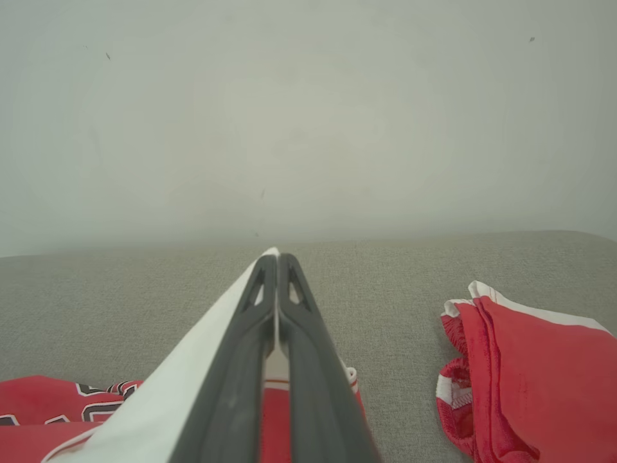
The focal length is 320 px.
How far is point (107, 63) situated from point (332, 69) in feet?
1.054

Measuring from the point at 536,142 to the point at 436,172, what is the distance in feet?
0.478

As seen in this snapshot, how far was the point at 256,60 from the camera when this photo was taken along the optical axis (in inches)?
16.66

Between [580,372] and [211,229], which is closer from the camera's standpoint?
[580,372]

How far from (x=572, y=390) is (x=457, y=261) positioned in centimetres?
17.8

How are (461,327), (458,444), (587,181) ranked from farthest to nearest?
(587,181), (461,327), (458,444)

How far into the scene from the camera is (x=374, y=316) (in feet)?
1.053

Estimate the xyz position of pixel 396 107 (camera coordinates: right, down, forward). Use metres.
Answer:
(0.126, -0.178, 0.460)

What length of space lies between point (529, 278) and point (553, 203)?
0.273 m

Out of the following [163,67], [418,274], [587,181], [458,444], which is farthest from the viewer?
[587,181]

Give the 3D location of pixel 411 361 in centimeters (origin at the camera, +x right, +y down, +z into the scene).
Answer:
(8.9, 11.4, 28.1)

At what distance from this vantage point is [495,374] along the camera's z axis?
21.5 cm

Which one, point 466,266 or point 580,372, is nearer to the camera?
point 580,372

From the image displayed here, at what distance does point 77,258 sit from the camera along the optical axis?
0.446 metres

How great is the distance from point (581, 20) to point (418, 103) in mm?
210

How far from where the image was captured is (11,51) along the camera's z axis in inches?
16.32

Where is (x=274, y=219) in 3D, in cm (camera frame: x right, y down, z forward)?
(-6.3, -2.2, 58.3)

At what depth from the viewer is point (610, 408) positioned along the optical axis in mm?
219

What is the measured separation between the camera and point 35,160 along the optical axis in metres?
0.518

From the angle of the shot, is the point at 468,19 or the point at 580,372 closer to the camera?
the point at 580,372

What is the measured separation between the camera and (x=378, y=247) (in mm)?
419

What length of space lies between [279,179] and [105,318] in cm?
32.3

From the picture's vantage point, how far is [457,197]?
1.793ft
